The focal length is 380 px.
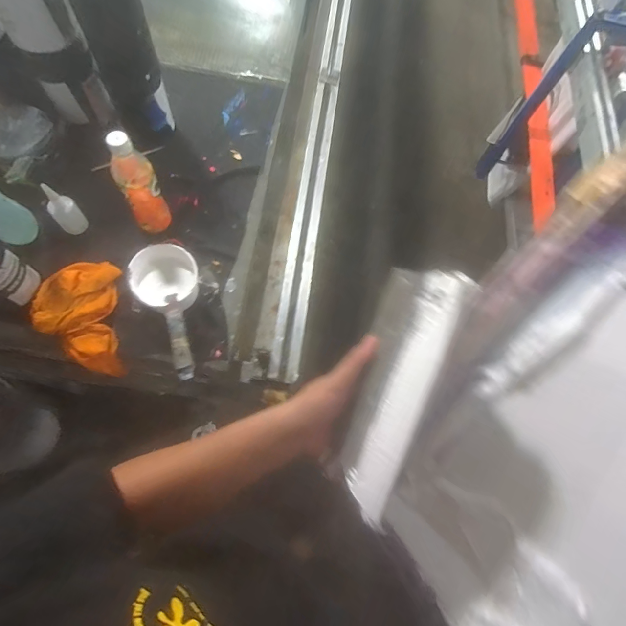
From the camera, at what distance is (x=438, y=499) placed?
1.316 feet

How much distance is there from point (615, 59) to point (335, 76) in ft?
2.625

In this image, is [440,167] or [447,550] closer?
[447,550]

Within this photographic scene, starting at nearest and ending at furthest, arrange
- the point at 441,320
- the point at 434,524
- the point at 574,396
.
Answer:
the point at 441,320 → the point at 574,396 → the point at 434,524

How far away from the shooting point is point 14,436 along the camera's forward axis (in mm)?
1269

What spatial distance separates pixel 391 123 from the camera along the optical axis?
2048mm

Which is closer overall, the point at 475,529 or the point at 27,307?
the point at 475,529

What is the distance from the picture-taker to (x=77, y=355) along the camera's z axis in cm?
64.6

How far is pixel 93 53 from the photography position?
2.207ft

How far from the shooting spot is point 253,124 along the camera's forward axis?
878 mm

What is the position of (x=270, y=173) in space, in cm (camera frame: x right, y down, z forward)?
(-9.4, -30.7, 82.7)

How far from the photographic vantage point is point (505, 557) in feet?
1.170

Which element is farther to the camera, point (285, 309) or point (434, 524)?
point (285, 309)

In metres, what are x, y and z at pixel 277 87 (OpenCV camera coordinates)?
(-0.088, -0.562, 0.936)

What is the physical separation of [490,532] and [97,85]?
0.965m

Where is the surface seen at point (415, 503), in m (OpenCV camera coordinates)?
(0.113, 0.208, 0.410)

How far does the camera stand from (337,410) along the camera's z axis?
420 mm

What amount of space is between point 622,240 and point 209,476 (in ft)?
1.549

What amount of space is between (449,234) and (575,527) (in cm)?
172.3

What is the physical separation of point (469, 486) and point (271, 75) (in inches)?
39.69

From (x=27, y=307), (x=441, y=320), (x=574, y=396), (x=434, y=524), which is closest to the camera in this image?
(x=441, y=320)

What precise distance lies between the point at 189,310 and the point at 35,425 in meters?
1.032

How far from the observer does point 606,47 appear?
1082 millimetres
